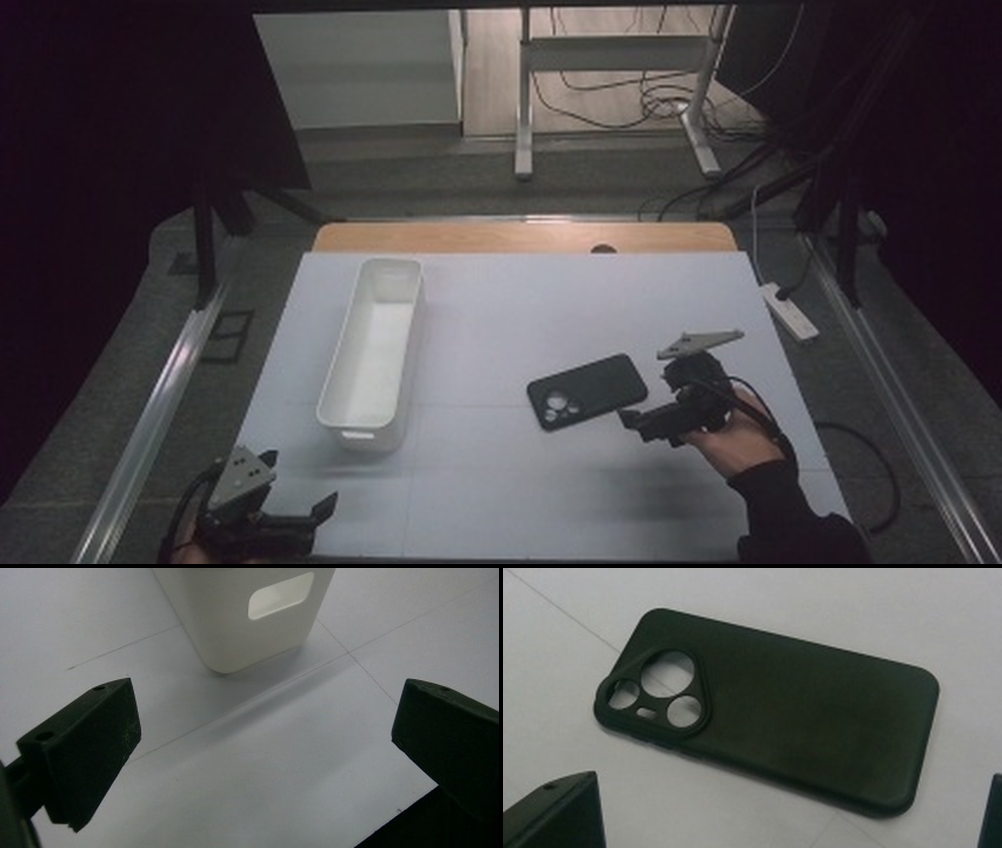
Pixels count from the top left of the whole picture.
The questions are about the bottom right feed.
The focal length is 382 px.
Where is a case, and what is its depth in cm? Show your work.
Position in the image: (778, 708)
Edge pixels: (613, 670), (925, 748)
Span in the image = sqrt((925 - 613)**2 + (748 - 670)**2) = 322 px
Physical span ~ 16.1 cm
Depth = focal length * physical span / span in the image = 382 * 16.1 / 322 = 19.1 cm
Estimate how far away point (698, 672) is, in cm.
19.6
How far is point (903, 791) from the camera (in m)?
0.17
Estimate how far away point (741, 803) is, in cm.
18.3
